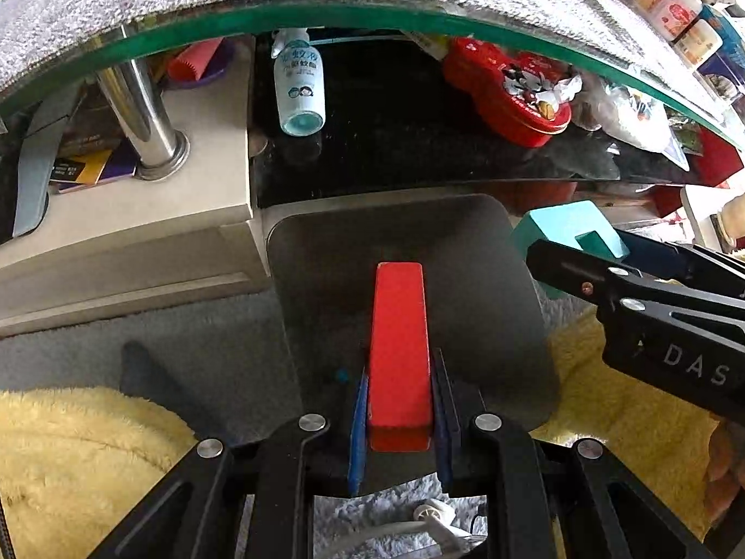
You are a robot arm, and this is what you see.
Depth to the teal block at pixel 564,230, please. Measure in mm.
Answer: 146 millimeters
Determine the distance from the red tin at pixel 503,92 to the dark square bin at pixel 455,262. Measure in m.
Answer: 0.186 meters
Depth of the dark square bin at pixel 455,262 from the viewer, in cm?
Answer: 24.7 centimeters
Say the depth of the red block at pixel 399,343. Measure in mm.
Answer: 112 millimeters
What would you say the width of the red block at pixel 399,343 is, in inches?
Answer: 0.8 inches
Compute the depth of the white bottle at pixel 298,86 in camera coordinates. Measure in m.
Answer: 0.232 meters
